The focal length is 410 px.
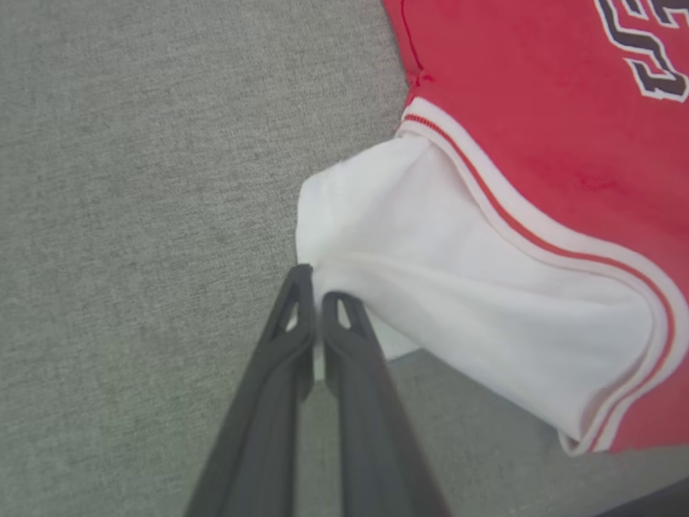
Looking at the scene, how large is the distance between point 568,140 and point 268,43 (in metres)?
0.128

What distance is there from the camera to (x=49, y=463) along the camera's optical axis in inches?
5.12

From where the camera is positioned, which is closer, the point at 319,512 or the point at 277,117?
the point at 319,512

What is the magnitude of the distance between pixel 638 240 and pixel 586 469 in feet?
0.270

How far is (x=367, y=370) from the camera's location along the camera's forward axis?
0.072 m

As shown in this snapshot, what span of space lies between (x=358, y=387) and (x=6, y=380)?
13.5 cm

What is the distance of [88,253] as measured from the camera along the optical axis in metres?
0.144

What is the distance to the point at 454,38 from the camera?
16.7 centimetres

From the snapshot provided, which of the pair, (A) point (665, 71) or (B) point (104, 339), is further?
(A) point (665, 71)

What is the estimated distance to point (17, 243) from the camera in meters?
0.144

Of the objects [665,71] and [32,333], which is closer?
[32,333]

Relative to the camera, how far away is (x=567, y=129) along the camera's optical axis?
0.157 metres

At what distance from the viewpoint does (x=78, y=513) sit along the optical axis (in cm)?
12.8

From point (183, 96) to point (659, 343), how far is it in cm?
19.7

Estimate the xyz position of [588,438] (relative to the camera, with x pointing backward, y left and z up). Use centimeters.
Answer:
(-13.4, -8.0, -5.9)

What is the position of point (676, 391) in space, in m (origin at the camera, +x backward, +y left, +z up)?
(-0.137, -0.113, -0.045)

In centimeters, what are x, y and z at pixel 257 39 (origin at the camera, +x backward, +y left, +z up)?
(-16.9, 3.7, 9.4)

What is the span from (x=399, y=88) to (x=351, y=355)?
4.97 inches

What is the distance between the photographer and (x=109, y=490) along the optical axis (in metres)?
0.130

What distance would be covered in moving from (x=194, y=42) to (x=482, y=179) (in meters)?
0.132

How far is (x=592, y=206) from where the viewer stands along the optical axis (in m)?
0.149
